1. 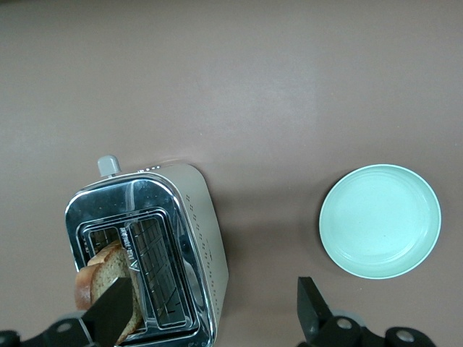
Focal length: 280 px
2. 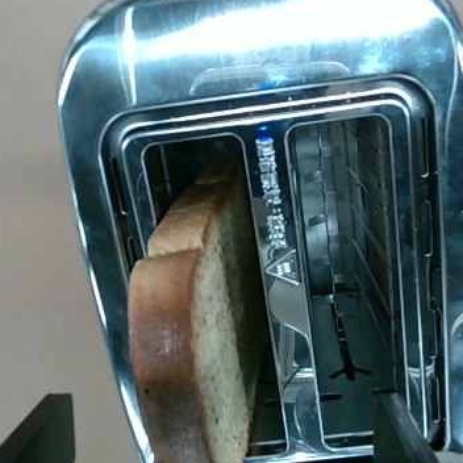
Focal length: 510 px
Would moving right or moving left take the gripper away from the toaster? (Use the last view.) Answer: Left.
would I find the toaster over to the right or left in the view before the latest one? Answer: Left.
